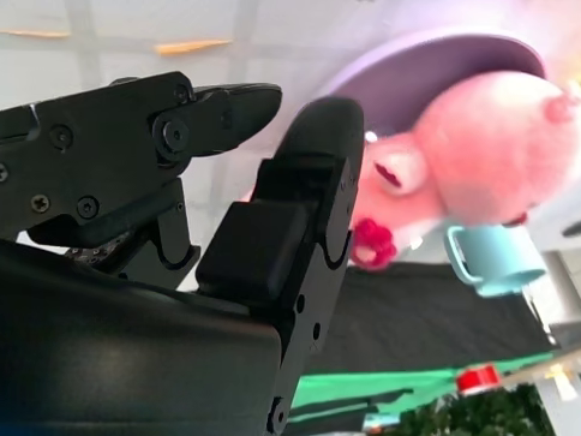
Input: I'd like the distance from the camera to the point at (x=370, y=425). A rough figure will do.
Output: 159 cm
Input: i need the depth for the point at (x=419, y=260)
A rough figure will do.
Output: 67 cm
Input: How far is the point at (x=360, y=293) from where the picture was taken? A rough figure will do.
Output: 100 cm
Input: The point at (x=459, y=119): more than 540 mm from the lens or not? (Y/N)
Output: N
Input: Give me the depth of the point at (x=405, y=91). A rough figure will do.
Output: 35 cm
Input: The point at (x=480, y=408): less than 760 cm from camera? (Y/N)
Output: Y
